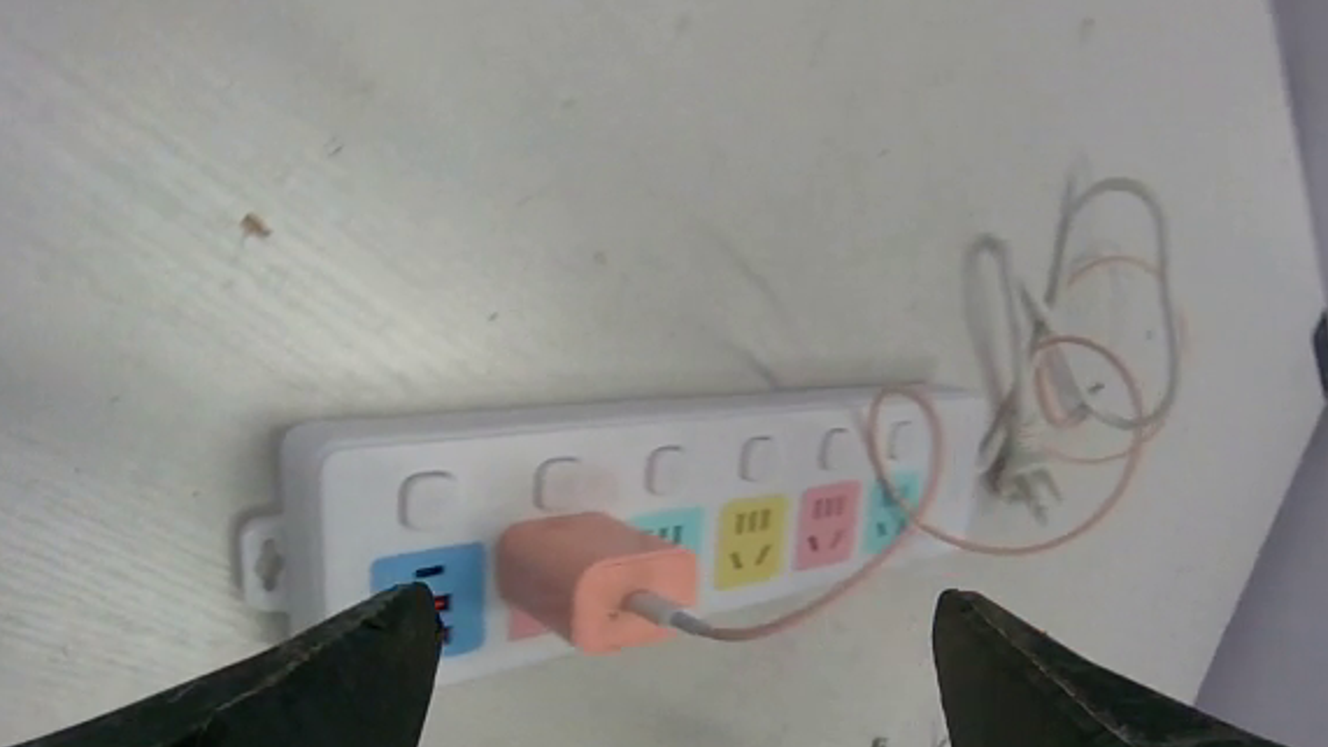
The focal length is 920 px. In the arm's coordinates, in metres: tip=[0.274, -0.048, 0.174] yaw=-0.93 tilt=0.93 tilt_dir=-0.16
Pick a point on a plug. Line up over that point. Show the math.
Plug: pixel (570, 568)
Going straight down, the gripper lands at: (364, 473)
Error right in the image: about 0.039 m
Error up in the image: about -0.026 m
Image right, in the arm's axes = (cos(yaw), sin(yaw)) = (cos(-0.93), sin(-0.93)) = (0.598, -0.802)
Image up, in the arm's axes = (-sin(yaw), cos(yaw)) = (0.802, 0.598)
Move = error right * image right + error up * image up = 0.039 * (0.598, -0.802) + (-0.026) * (0.802, 0.598) = (0.002, -0.047) m
Target = tip + move = (0.274, -0.048) + (0.002, -0.047) = (0.276, -0.095) m
Length of the move = sqrt(0.002^2 + (-0.047)^2) = 0.047 m
Lined up already (within 0.02 m)? 0.047 >= 0.02, so no
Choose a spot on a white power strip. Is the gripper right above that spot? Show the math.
White power strip: pixel (757, 480)
Going straight down, the gripper lands at: (364, 473)
Error right in the image: about 0.141 m
Error up in the image: about -0.027 m
Image right, in the arm's axes = (cos(yaw), sin(yaw)) = (cos(-0.93), sin(-0.93)) = (0.598, -0.802)
Image up, in the arm's axes = (-sin(yaw), cos(yaw)) = (0.802, 0.598)
Move = error right * image right + error up * image up = 0.141 * (0.598, -0.802) + (-0.027) * (0.802, 0.598) = (0.063, -0.129) m
Target = tip + move = (0.274, -0.048) + (0.063, -0.129) = (0.337, -0.177) m
Length of the move = sqrt(0.063^2 + (-0.129)^2) = 0.144 m
Lined up (within 0.02 m)? 0.144 >= 0.02, so no
